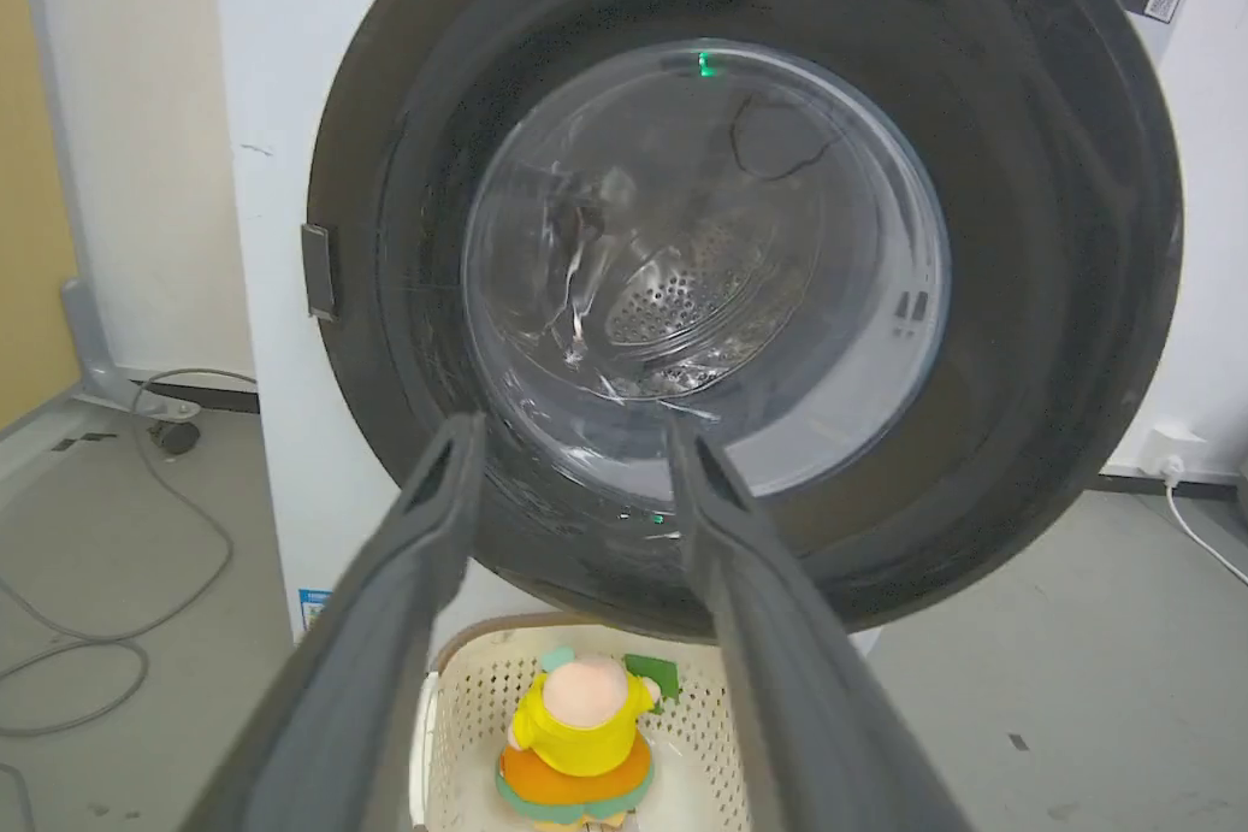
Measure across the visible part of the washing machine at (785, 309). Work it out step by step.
Actual size ~ 56.1 cm
Edges: (249, 309), (1171, 309)
Apparent size = 1171 - 249 = 922 px
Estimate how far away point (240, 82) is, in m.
0.359
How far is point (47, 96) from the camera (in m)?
0.804
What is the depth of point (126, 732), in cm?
55.8
